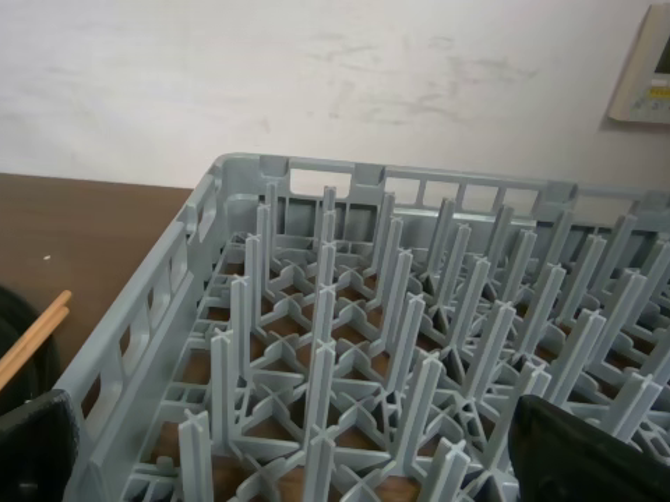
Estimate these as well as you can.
<question>Pulling the chopstick @ (x=2, y=363) toward the side edge of the photo it's closest to: right or left?</question>
<answer>Left</answer>
<question>If the chopstick @ (x=2, y=363) slid sideways at a constant speed, which way, left or right, would get it out of the photo sooner?</question>
<answer>Left</answer>
